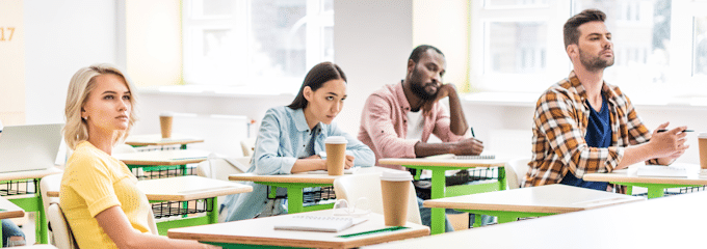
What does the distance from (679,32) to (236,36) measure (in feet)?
12.9

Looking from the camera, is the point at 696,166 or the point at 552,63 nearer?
the point at 696,166

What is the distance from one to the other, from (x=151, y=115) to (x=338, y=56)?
2543 millimetres

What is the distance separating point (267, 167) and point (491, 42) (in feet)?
9.97

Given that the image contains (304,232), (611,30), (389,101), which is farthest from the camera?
(611,30)

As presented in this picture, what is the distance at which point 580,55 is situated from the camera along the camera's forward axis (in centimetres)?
279

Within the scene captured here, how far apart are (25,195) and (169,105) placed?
379cm

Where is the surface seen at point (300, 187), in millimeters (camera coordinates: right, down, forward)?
(-202, 242, 2742)

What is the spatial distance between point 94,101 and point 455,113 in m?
2.27

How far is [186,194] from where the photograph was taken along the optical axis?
2258 mm

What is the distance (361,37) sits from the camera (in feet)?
16.8

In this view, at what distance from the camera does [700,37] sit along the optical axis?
4.54m

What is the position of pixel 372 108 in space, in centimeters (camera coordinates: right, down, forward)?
(10, -8, 363)

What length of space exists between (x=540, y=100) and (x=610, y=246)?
2.40 m

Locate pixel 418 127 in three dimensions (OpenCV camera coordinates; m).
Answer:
(0.35, 0.01, 3.80)

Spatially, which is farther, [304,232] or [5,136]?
[5,136]

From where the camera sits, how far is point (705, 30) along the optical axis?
4.51 metres

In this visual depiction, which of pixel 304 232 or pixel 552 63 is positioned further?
pixel 552 63

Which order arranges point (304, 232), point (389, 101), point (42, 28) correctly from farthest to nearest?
point (42, 28) → point (389, 101) → point (304, 232)

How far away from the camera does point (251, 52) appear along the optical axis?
6805 millimetres

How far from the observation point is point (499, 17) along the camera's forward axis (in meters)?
5.24

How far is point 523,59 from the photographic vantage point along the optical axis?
17.3 feet

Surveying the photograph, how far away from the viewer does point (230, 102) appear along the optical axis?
6.68 metres
